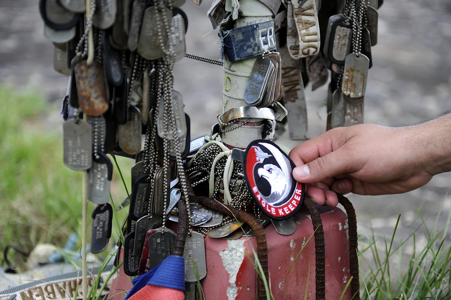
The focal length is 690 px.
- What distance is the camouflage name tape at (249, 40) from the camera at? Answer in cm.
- 69.0 cm
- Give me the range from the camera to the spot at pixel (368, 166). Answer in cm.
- 73.4 cm
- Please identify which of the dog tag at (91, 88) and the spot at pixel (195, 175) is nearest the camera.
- the dog tag at (91, 88)
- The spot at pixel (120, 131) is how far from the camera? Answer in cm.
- 64.9 cm
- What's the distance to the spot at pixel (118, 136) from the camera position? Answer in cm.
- 65.3 cm
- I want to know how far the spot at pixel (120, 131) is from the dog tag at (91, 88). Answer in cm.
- 5.6 cm
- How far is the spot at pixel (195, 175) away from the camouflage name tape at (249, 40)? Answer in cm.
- 15.5 cm
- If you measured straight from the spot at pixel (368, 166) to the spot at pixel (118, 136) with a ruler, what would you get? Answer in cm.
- 26.7 cm
